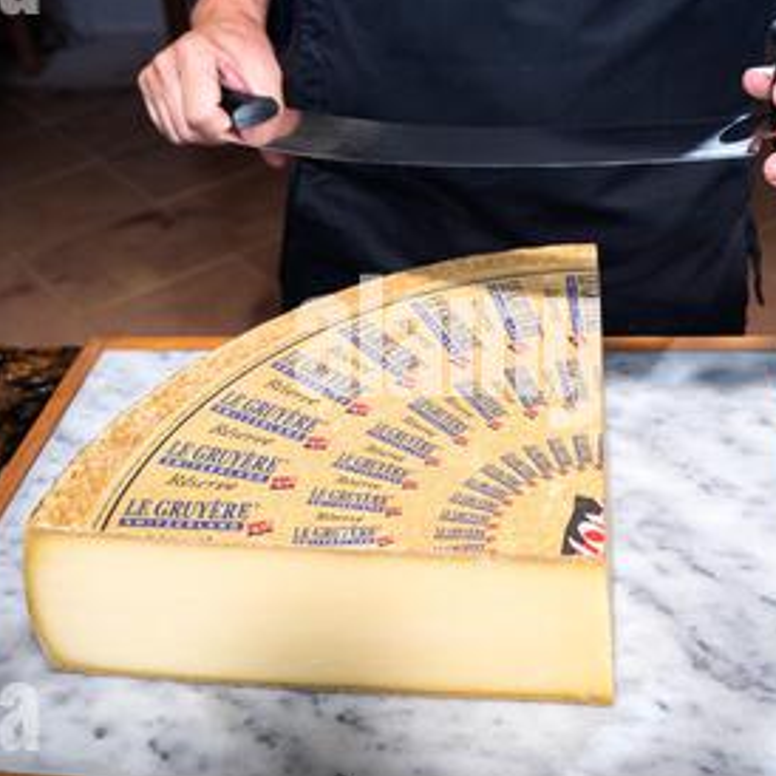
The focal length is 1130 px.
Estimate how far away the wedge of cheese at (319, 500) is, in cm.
74.4
